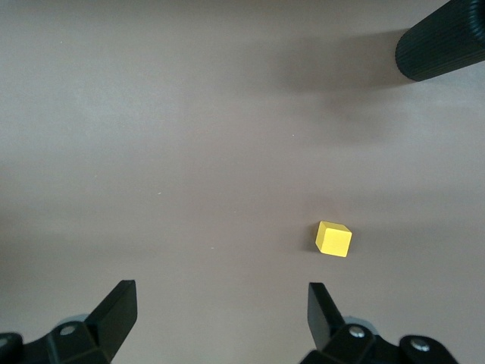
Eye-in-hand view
If the camera pans right, does the black cylinder seen at [445, 43] leave the frame earlier or later than whatever is at the centre right now?
Answer:
Later.
Relative to the gripper in the camera image, which side does the yellow block seen at [332, 242] leave unoccupied, left or right?
Answer:
Left.
Someone directly in front of the camera, looking back at it, wants to face the yellow block seen at [332, 242]. Should they turn left or right?
Answer:
Left.
